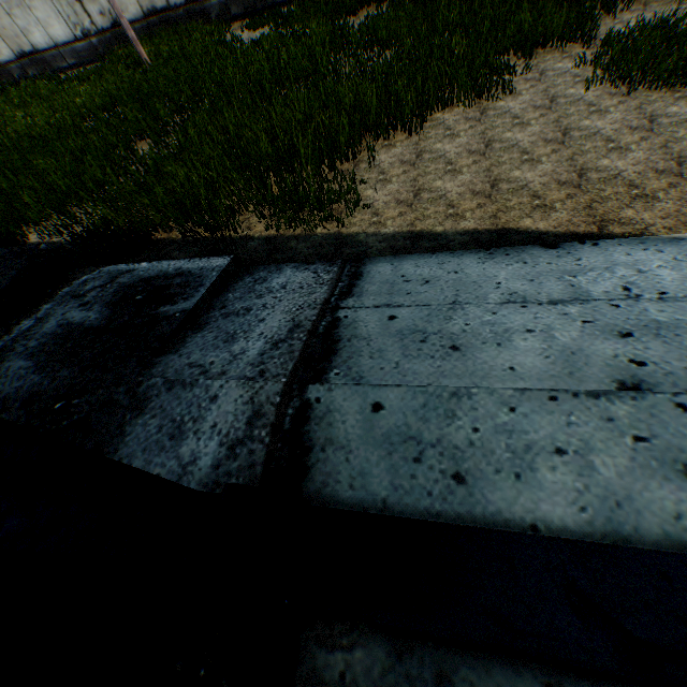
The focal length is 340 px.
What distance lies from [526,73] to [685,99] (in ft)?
7.87

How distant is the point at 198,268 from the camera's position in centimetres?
461

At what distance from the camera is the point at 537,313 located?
2861 millimetres

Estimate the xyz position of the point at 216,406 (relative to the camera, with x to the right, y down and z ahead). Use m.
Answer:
(-1.02, 0.51, 2.77)

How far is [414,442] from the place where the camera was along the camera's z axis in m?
2.24

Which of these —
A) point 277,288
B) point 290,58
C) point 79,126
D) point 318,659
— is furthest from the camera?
point 79,126

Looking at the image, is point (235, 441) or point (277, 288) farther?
point (277, 288)

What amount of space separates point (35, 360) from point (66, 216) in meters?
4.26

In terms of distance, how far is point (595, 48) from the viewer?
5.95 meters

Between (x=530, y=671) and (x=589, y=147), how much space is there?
5579 millimetres

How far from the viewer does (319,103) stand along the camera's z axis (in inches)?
251

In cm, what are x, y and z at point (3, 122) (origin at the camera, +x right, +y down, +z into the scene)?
(-1160, -753, 1173)

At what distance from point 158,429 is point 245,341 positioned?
104 cm

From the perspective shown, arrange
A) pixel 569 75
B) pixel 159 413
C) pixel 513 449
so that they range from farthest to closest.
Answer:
pixel 569 75 > pixel 159 413 > pixel 513 449

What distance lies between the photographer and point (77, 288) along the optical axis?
193 inches

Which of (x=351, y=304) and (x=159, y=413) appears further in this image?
(x=351, y=304)

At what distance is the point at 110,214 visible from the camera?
6.18 meters

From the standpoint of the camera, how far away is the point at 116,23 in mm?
14305

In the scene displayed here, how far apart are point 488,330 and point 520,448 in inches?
41.2

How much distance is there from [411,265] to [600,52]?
576 cm

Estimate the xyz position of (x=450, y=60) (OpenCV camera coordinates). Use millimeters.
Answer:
(1909, -5056, 6141)

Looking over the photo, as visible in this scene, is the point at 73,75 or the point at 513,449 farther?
the point at 73,75

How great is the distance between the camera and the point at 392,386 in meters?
2.50
